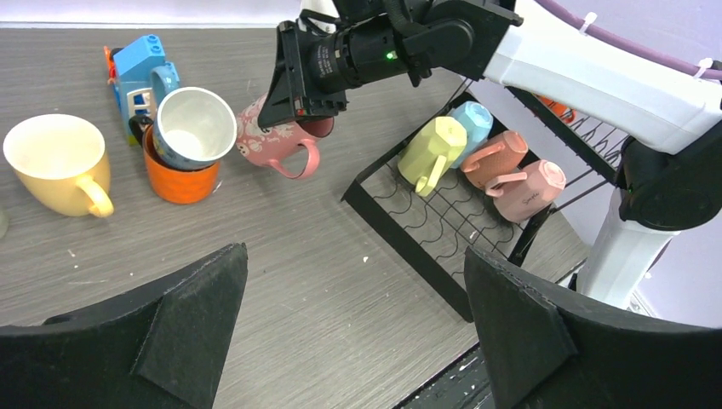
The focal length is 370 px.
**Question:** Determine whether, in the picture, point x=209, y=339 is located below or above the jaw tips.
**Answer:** below

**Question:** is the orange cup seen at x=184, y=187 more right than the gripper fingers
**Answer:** no

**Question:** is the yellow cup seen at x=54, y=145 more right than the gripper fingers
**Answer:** no

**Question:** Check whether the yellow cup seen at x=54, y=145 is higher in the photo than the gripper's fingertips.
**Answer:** yes

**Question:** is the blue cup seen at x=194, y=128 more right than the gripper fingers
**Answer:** no

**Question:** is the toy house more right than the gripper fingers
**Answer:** no

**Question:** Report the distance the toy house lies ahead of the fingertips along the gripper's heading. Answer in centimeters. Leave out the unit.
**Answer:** 31

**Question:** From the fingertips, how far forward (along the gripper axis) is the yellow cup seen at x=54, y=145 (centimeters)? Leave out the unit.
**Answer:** 21

